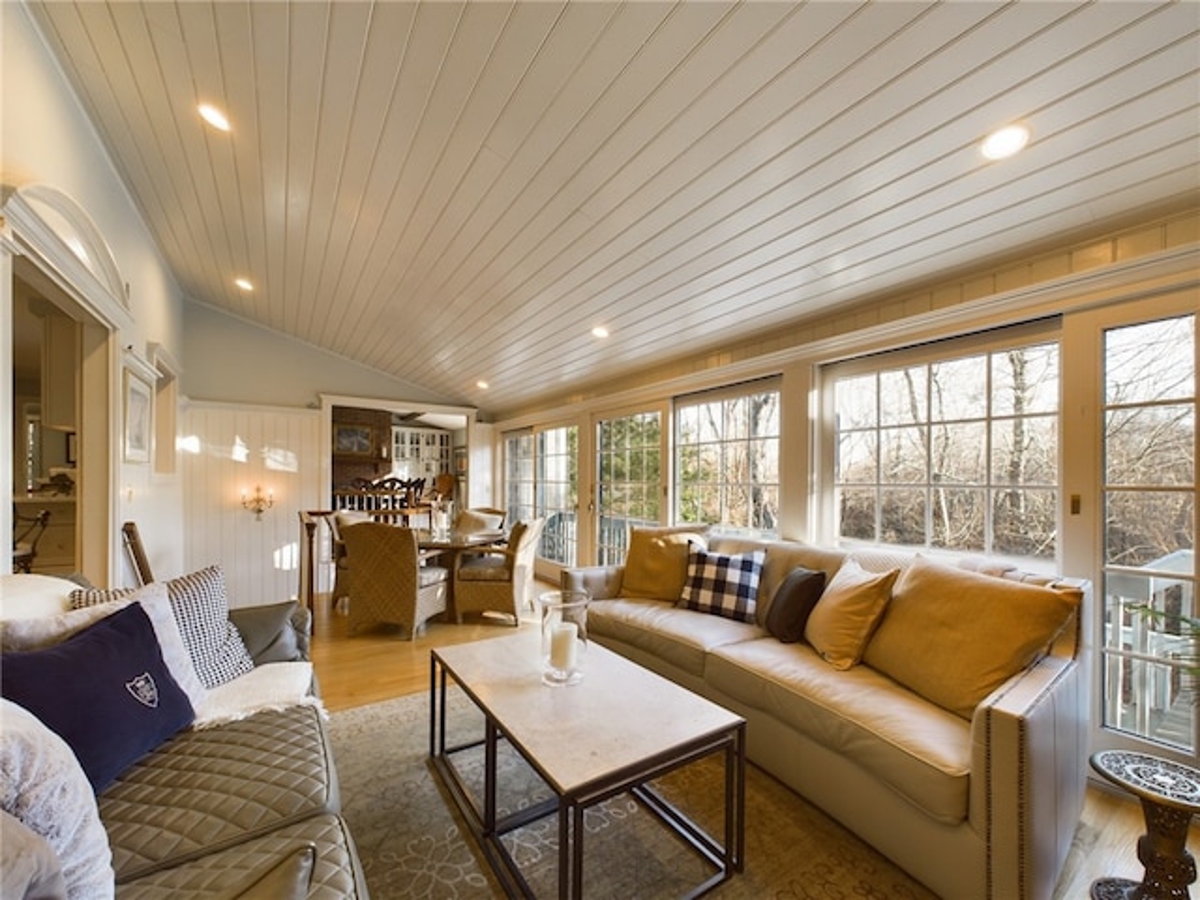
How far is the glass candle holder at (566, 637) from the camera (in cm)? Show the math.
Edge pixels: (563, 591), (563, 684)
Physical span: about 33.4 cm
Span in the image = 684 - 591 = 93 px
Focal length: about 490 px
Distance from the camera = focal length * physical span / span in the image = 490 * 33.4 / 93 = 176.0 cm
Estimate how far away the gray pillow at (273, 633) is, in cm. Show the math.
Edge pixels: (229, 620), (307, 620)
Physical span: about 32.0 cm
Span in the image = 307 - 229 = 78 px
Distance from the camera = focal length * physical span / span in the image = 490 * 32.0 / 78 = 201.0 cm
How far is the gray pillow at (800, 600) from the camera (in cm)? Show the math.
Edge pixels: (810, 569), (780, 642)
Physical span: about 36.5 cm
Span in the image = sqrt((810 - 780)^2 + (642 - 569)^2) = 79 px
Distance from the camera = focal length * physical span / span in the image = 490 * 36.5 / 79 = 226.4 cm
